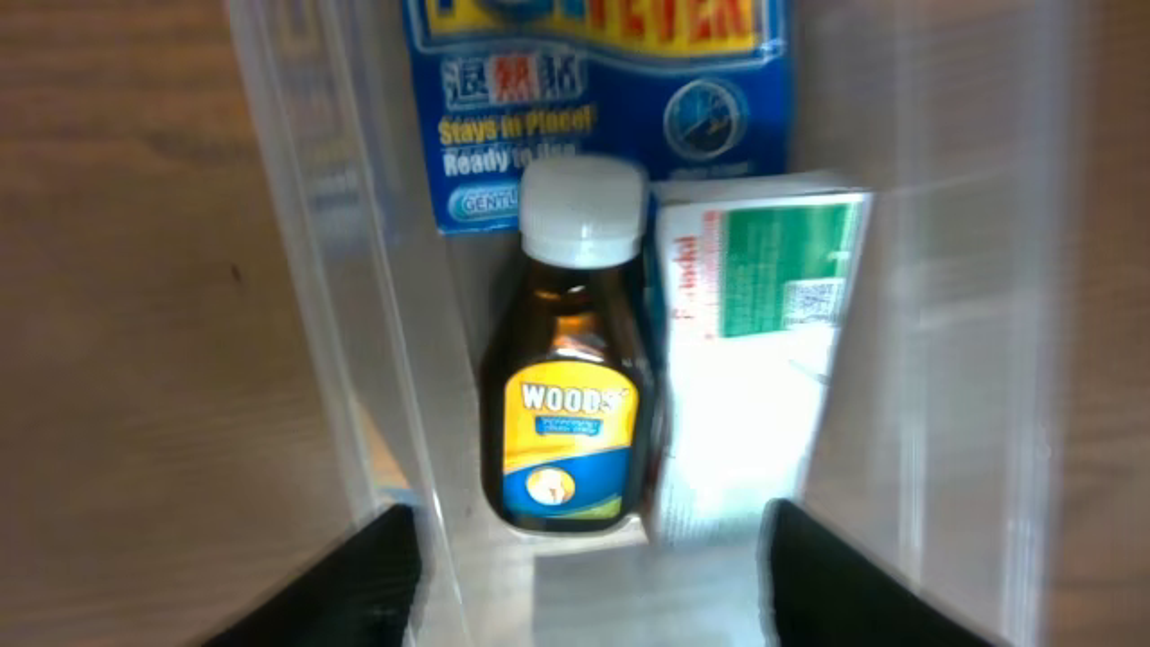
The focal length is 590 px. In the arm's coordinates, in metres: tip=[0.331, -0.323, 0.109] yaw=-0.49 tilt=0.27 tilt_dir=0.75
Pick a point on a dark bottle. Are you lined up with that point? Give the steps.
Dark bottle: pixel (565, 374)
Spot straight below the gripper: (556, 403)
Error right in the image ≈ 0.002 m
Error up in the image ≈ 0.009 m
Image right, in the arm's axes = (cos(yaw), sin(yaw)) = (cos(-0.49), sin(-0.49)) = (0.882, -0.471)
Image up, in the arm's axes = (-sin(yaw), cos(yaw)) = (0.471, 0.882)
Move = error right · image right + error up · image up = 0.002 · (0.882, -0.471) + 0.009 · (0.471, 0.882) = (0.006, 0.007) m
New position = tip + move = (0.331, -0.323) + (0.006, 0.007) = (0.337, -0.316) m
Distance to move = √(0.006² + 0.007²) = 0.009 m
Lined up (within 0.02 m)? 0.009 < 0.02, so yes
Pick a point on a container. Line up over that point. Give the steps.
Container: pixel (937, 79)
Spot straight below the gripper: (556, 403)
Error right in the image ≈ 0.130 m
Error up in the image ≈ 0.096 m
Image right, in the arm's axes = (cos(yaw), sin(yaw)) = (cos(-0.49), sin(-0.49)) = (0.882, -0.471)
Image up, in the arm's axes = (-sin(yaw), cos(yaw)) = (0.471, 0.882)
Move = error right · image right + error up · image up = 0.130 · (0.882, -0.471) + 0.096 · (0.471, 0.882) = (0.160, 0.023) m
New position = tip + move = (0.331, -0.323) + (0.160, 0.023) = (0.491, -0.300) m
Distance to move = √(0.160² + 0.023²) = 0.162 m
Already lined up (within 0.02 m)? 0.162 ≥ 0.02, so no
